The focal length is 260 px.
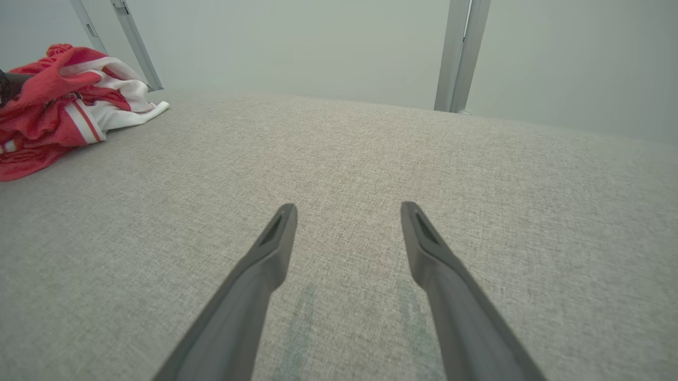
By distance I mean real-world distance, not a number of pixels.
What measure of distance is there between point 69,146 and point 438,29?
620 millimetres

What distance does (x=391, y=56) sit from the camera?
584mm

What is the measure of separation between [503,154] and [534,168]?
2.6 cm

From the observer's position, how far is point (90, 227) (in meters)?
0.182

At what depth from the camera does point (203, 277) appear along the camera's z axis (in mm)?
142

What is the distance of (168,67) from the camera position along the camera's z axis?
0.885 meters

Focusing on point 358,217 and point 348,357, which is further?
point 358,217

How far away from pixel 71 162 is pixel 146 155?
0.091m

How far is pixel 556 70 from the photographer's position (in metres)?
0.482

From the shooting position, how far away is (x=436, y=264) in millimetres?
78

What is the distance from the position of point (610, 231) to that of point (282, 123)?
0.917ft

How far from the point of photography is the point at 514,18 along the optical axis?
466mm

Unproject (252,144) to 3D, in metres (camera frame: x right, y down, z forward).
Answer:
(-0.083, -0.044, 0.251)

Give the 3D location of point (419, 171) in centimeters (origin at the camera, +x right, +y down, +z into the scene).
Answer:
(6.1, -1.4, 20.0)

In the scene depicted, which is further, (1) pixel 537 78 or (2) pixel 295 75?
(2) pixel 295 75

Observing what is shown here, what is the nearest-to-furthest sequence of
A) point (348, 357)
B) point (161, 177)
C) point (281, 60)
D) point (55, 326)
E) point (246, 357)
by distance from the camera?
1. point (246, 357)
2. point (348, 357)
3. point (55, 326)
4. point (161, 177)
5. point (281, 60)

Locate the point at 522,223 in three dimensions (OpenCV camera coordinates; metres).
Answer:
(0.109, 0.020, 0.154)

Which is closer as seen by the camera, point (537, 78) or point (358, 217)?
point (358, 217)

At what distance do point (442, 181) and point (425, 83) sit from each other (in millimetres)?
477

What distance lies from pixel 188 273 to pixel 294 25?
26.05 inches

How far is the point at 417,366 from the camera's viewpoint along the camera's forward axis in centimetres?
10.3

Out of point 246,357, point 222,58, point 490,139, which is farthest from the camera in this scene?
point 222,58

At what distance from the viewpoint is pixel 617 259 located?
0.132 meters
